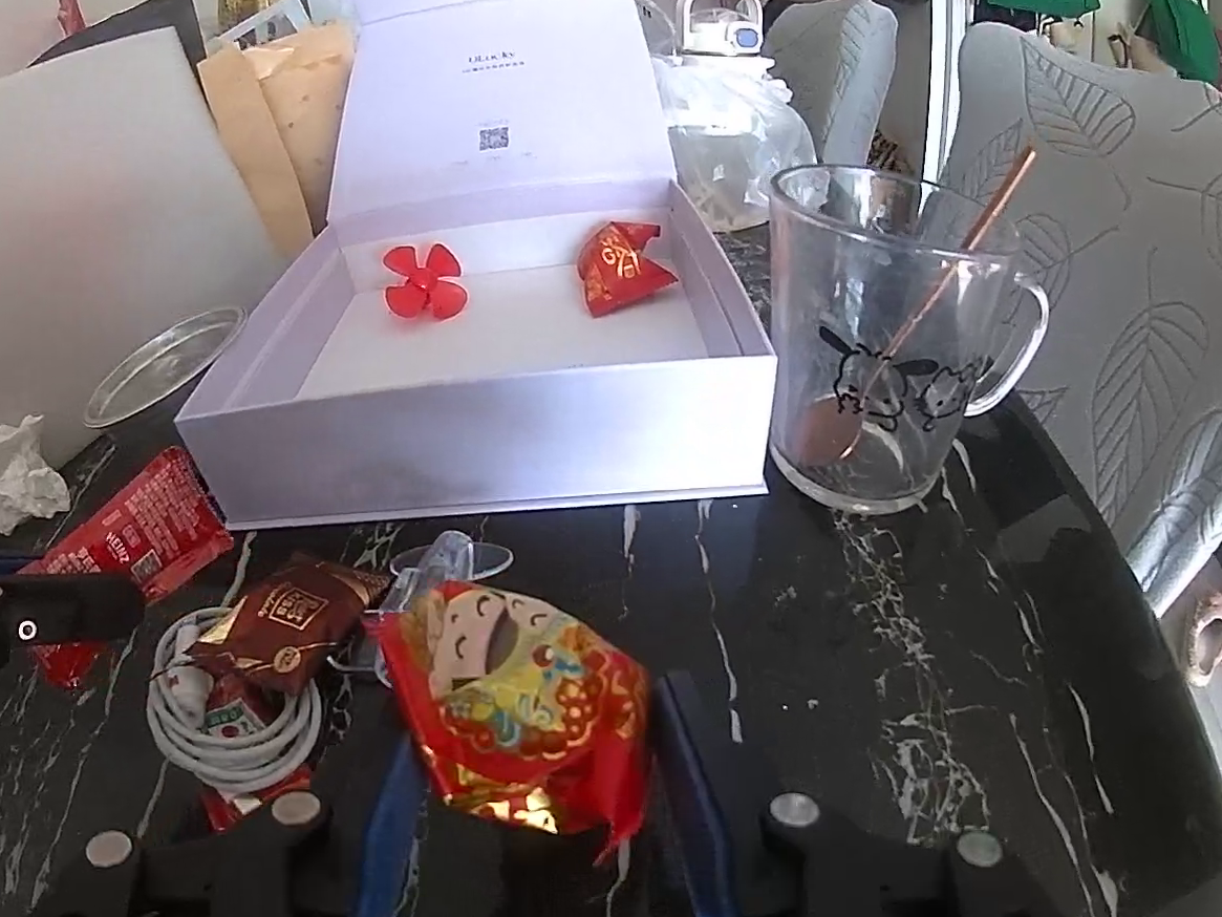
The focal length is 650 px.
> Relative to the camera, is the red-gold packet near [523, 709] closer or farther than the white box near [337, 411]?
closer
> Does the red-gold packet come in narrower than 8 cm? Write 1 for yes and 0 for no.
1
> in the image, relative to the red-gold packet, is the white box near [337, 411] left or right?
left
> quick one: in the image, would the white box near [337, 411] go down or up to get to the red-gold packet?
down
